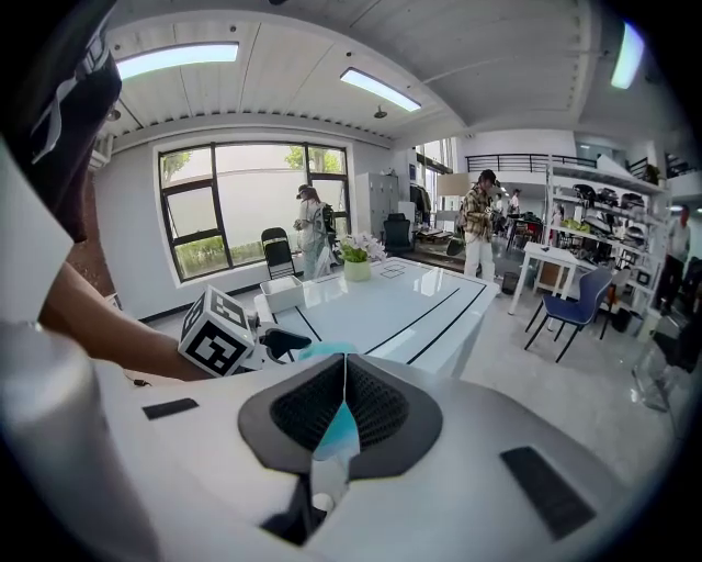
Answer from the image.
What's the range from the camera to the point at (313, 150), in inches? 114 inches.
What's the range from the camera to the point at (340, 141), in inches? 114 inches.
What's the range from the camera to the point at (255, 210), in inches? 105 inches.
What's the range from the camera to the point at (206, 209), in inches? 86 inches.
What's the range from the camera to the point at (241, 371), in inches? 7 inches.
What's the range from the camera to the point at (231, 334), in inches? 6 inches.
